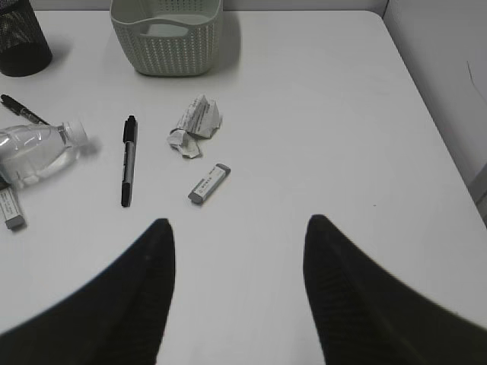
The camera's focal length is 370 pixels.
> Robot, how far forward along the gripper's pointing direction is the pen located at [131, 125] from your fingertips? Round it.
36 cm
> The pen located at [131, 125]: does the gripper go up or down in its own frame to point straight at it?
down
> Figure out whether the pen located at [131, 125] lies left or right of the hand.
left
